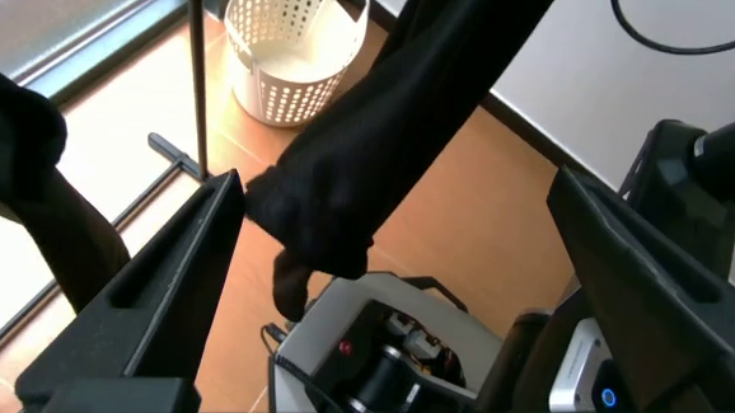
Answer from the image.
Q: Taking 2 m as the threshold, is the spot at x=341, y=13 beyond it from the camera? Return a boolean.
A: false
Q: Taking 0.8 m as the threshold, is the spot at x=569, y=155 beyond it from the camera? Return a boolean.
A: true
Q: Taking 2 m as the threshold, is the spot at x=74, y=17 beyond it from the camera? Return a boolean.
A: false
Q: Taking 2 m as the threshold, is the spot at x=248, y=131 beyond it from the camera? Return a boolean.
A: false
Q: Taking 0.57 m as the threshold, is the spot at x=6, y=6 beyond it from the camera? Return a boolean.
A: true
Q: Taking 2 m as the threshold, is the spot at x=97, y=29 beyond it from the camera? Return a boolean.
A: false
